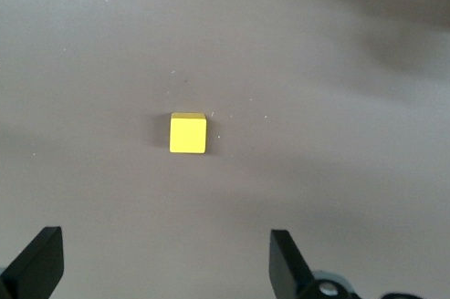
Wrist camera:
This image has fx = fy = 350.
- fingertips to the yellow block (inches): 13.0
